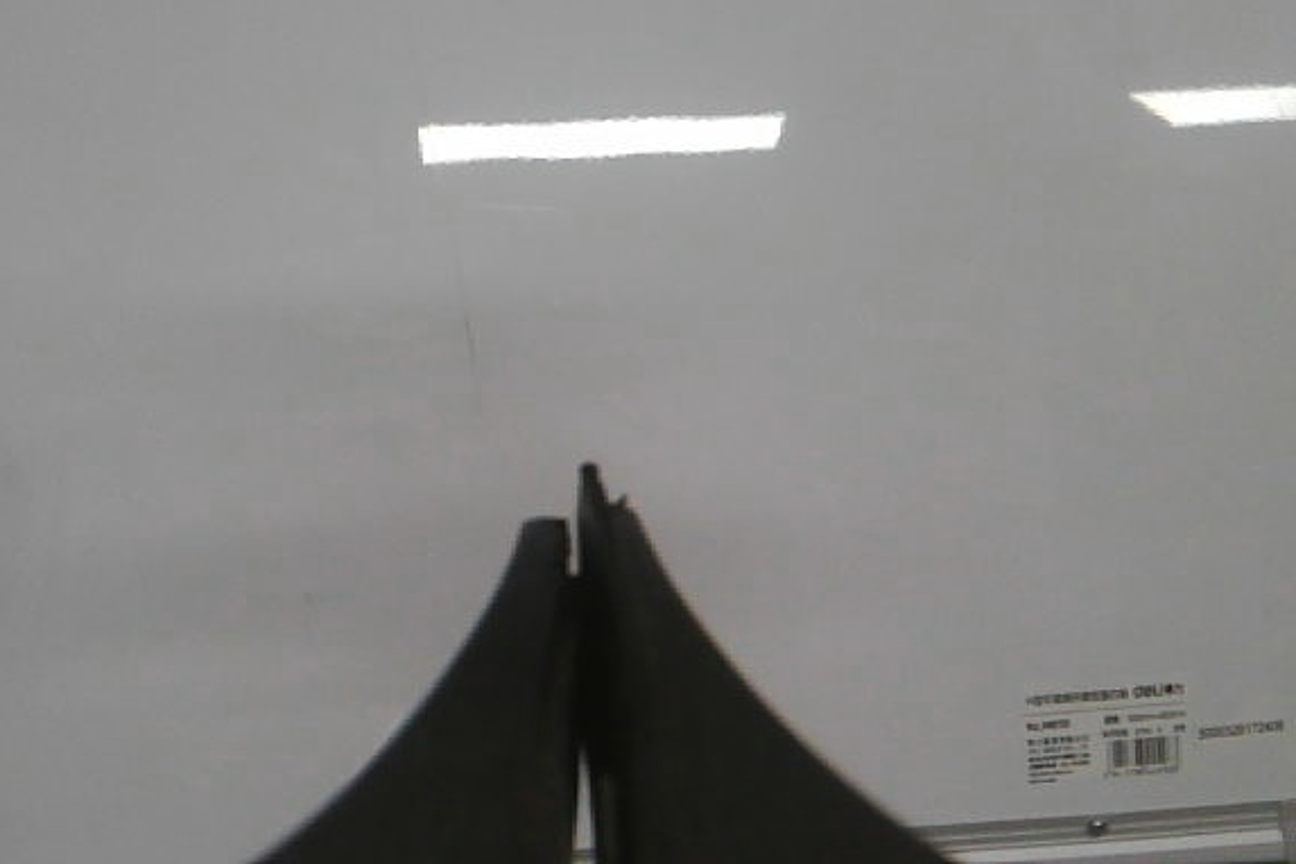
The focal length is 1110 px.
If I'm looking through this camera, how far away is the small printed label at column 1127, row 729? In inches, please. The camera is 13.5 inches from the small printed label at column 1127, row 729.
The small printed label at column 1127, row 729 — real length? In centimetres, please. My estimate is 5.1 centimetres.
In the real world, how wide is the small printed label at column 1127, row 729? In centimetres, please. That'd be about 2.8 centimetres.
